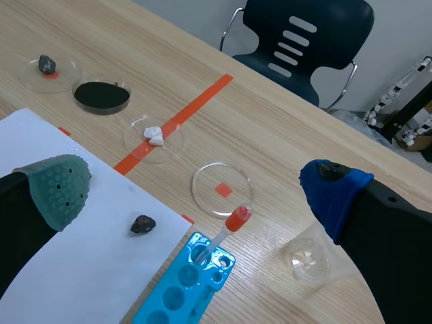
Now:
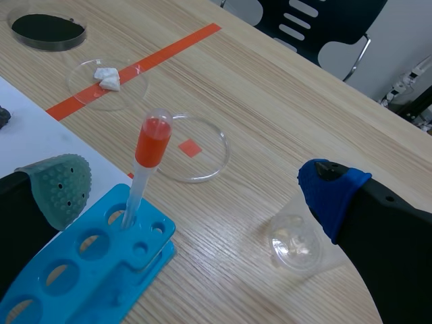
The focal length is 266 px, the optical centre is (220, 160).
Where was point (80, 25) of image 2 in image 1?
[124, 89]
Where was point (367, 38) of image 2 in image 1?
[354, 64]
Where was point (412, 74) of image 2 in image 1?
[396, 88]
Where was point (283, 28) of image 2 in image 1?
[278, 54]
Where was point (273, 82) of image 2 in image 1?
[280, 125]
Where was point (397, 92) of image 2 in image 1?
[383, 104]
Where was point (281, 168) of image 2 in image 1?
[293, 200]
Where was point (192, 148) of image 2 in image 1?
[224, 189]
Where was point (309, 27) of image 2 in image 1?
[301, 54]
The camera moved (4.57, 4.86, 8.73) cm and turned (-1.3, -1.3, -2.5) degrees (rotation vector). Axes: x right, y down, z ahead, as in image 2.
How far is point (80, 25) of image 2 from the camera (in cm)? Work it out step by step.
Match in image 1: (124, 89)
Lens distortion: small
Corrected for the turn = (124, 89) rotated by (1.3, 1.3, 2.5) degrees = (133, 79)
Shift in y = 79 − 25 = 54 px
Pixels from centre = 79 − 160 = -81 px
Depth = (focal length × move down − pixels from centre × move ahead) / shift = (266 × 4.86 − (-81) × 8.73) / 54 = (1292.76 − (-707.13)) / 54 = 1999.89 / 54 = 37.0 cm
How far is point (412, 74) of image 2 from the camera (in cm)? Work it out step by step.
Match in image 1: (396, 88)
Lens distortion: small
Corrected for the turn = (396, 88) rotated by (1.3, 1.3, 2.5) degrees = (409, 88)
Shift in y = 88 − 74 = 14 px
Pixels from centre = 88 − 160 = -72 px
Depth = (focal length × move down − pixels from centre × move ahead) / shift = (266 × 4.86 − (-72) × 8.73) / 14 = (1292.76 − (-628.56)) / 14 = 1921.32 / 14 = 137.2 cm
